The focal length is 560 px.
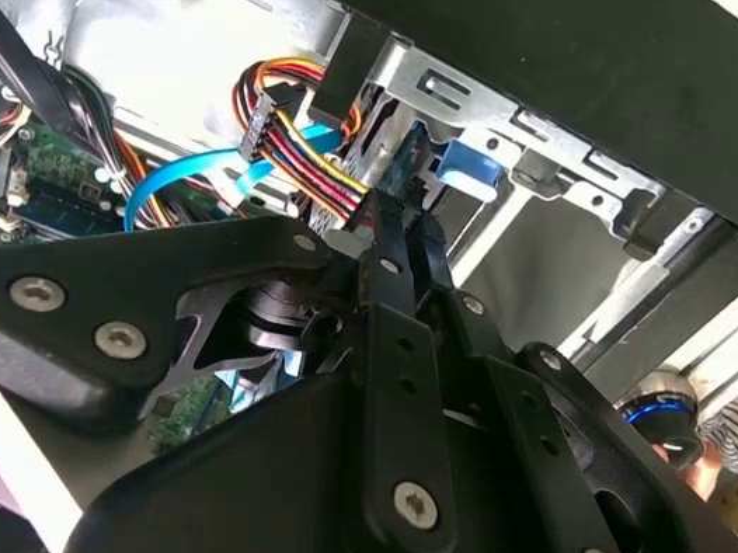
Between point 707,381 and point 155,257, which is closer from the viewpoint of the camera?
point 155,257

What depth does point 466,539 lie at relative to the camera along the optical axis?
0.07m

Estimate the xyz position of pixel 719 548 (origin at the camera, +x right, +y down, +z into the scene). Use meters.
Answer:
(0.053, 0.041, 0.086)

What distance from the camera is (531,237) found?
0.852 ft

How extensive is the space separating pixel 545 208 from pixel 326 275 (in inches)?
6.73

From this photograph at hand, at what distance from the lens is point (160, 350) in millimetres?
72

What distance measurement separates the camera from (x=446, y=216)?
165 millimetres

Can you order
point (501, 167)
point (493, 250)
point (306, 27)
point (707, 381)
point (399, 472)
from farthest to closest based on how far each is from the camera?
point (707, 381)
point (493, 250)
point (501, 167)
point (306, 27)
point (399, 472)

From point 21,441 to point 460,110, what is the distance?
0.11m

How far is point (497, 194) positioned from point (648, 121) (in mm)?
46

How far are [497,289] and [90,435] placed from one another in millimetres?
229

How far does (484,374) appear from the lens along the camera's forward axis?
0.10 metres

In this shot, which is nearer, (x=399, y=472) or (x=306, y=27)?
(x=399, y=472)

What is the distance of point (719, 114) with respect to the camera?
0.12 meters

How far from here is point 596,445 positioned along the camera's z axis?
0.344 ft

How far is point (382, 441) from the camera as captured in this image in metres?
0.07

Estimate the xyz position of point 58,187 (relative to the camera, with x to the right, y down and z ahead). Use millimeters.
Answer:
(-173, -50, 304)

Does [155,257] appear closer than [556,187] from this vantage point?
Yes

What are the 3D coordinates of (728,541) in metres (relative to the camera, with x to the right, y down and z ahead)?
(0.057, 0.042, 0.089)

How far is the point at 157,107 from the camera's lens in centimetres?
29.8

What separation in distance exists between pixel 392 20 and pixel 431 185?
0.06 m

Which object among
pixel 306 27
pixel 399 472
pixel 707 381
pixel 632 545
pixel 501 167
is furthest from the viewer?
pixel 707 381

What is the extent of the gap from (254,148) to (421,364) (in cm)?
9.3
